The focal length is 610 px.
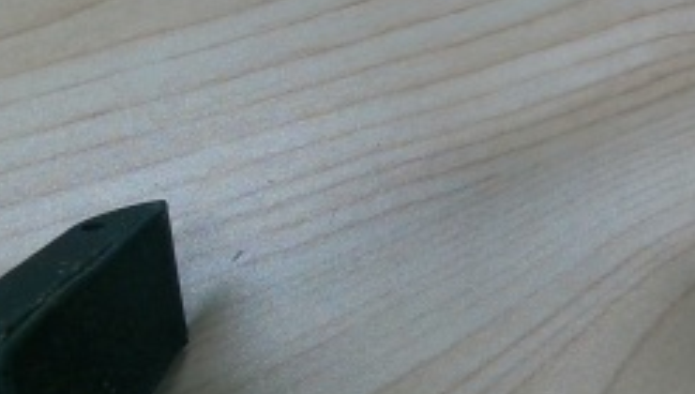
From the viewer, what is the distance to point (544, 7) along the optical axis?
0.402 ft

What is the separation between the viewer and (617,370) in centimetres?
8.9

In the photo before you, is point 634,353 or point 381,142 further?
point 381,142

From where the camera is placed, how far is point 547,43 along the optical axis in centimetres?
11.8

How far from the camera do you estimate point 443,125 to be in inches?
4.39

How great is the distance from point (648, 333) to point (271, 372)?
5.9cm

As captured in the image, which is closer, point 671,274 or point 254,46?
point 671,274

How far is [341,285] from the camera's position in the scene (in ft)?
0.327

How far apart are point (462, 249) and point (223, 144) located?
0.047 m

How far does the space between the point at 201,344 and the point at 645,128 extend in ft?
0.283

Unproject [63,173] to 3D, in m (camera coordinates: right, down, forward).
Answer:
(-0.050, -0.004, 0.114)

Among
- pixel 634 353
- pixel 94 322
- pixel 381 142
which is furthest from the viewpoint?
pixel 381 142

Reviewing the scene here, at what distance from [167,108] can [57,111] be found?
0.020 m

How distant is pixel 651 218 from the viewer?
0.326 feet

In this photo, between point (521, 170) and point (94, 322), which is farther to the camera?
point (521, 170)

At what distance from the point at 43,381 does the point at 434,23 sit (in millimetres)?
94

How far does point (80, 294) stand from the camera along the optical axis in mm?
65

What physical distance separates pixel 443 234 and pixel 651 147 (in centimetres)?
4.2

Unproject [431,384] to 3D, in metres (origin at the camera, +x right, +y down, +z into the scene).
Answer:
(0.013, 0.029, 0.091)

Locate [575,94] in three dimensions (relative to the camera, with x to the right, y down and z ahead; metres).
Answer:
(0.043, -0.020, 0.112)

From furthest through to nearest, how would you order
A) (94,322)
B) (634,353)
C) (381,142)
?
(381,142) → (634,353) → (94,322)

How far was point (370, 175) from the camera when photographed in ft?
0.356

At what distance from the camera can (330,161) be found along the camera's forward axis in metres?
0.110
